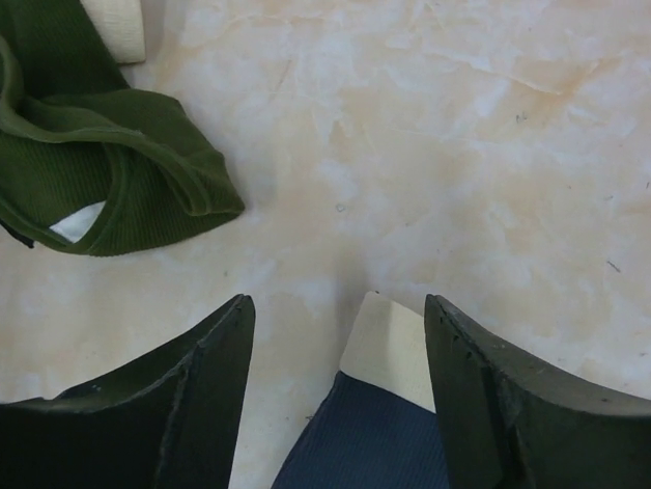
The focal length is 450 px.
gripper advance to level with the cloth located at (18, 106) ... 2.5 in.
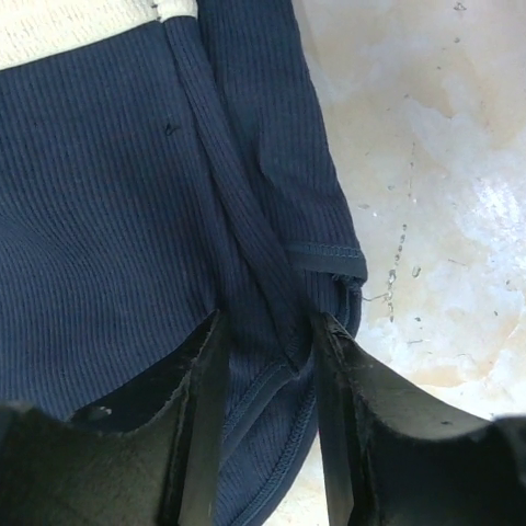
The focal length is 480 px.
gripper advance to level with the cloth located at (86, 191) ... 1.0 in.
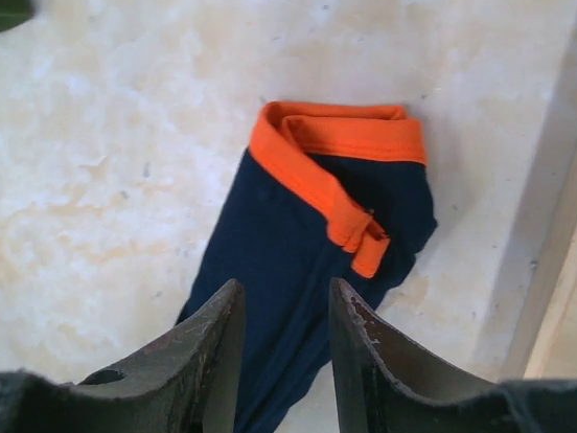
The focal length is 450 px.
gripper advance to level with the orange waistband ... 3.6 in.
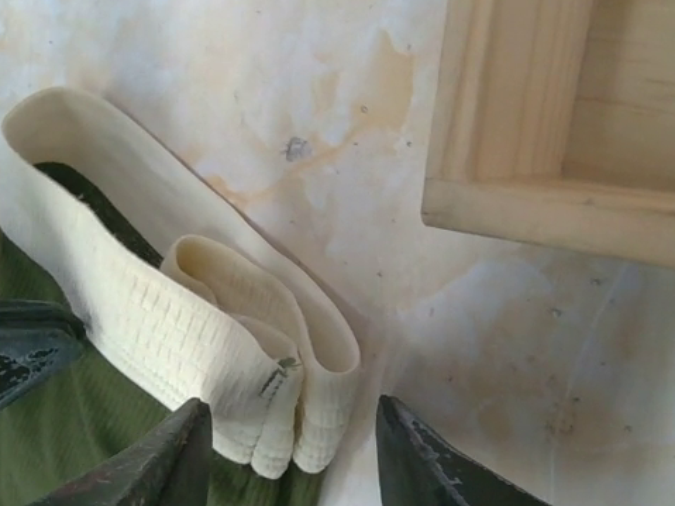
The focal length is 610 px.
gripper advance to level with the green cloth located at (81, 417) ... 0.8 in.
